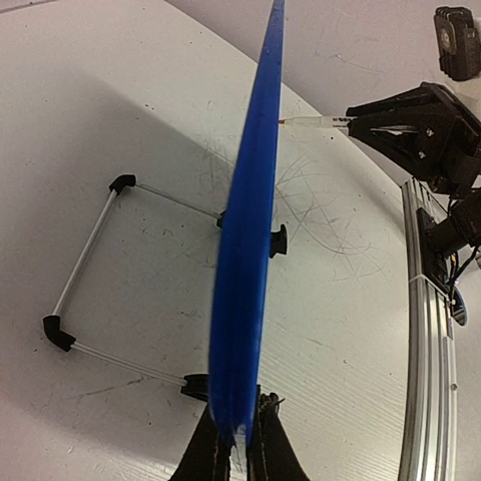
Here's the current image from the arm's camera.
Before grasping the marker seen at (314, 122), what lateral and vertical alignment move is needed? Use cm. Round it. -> Right: 6 centimeters, up: 6 centimeters
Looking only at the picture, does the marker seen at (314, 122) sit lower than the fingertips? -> No
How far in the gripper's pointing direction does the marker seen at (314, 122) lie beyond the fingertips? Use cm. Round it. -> 21 centimeters
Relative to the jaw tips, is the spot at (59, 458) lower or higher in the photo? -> Lower
